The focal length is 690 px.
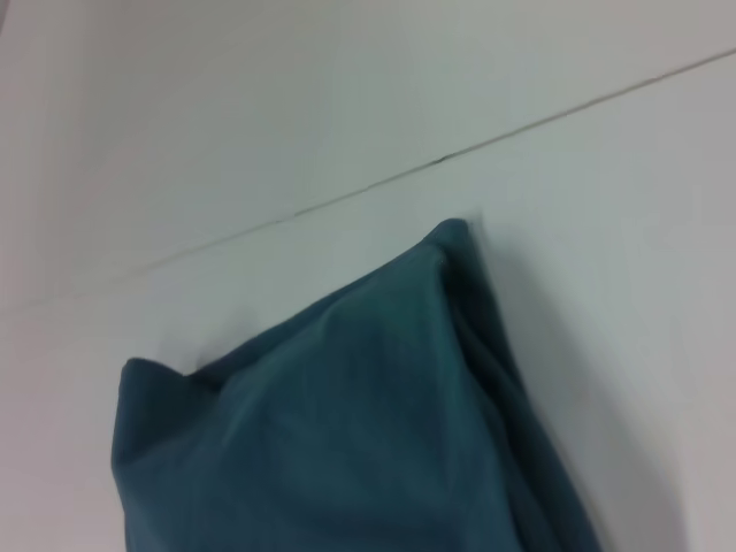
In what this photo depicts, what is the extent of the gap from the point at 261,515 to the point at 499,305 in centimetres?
14.6

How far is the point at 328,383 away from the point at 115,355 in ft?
0.877

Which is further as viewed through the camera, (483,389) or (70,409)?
(70,409)

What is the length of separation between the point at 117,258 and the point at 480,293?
1.144ft

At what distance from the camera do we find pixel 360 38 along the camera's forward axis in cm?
47.8

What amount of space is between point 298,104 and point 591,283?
267 mm

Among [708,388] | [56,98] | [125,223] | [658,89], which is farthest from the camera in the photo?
[56,98]

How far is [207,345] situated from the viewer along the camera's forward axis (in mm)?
462

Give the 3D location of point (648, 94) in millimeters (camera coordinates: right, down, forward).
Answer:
(128, -86, 331)

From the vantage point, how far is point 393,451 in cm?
28.7

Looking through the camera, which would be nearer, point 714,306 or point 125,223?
point 714,306

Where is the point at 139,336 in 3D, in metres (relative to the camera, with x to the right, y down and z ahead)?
(-0.172, 0.042, 0.512)

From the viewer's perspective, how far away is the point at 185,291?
498 mm

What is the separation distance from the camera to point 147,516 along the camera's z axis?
0.328 meters

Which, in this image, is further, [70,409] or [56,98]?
[56,98]

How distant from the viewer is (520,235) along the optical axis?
345 mm

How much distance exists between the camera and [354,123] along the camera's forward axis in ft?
1.479

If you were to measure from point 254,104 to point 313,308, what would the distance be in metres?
0.201

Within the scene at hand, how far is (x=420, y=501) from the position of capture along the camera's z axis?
0.900 ft

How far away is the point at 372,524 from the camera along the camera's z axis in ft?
0.929

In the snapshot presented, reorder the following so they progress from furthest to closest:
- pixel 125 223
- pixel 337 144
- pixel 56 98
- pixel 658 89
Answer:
pixel 56 98 > pixel 125 223 > pixel 337 144 > pixel 658 89

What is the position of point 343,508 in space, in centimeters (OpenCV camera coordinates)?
(-1.3, 9.6, 29.1)

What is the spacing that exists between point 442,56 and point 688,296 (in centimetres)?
21.5
